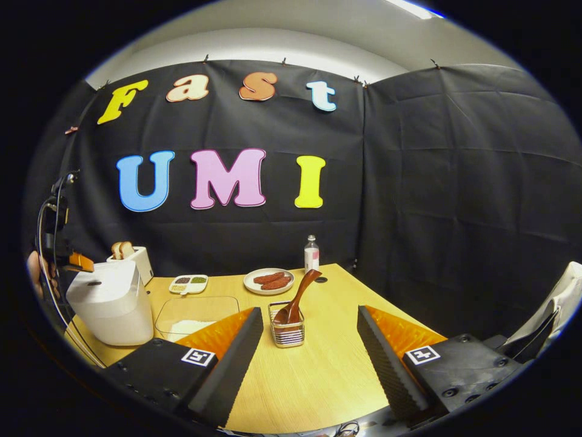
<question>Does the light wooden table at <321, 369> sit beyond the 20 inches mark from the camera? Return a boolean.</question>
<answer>false</answer>
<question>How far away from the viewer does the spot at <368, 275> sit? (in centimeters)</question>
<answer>109 centimeters</answer>
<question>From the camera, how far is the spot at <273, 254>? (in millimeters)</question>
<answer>975 millimeters</answer>
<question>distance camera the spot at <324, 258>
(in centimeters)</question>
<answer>109 centimeters</answer>
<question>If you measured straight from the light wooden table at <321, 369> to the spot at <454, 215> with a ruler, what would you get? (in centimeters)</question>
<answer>87 centimeters</answer>
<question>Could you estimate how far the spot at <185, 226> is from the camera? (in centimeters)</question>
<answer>83 centimeters</answer>
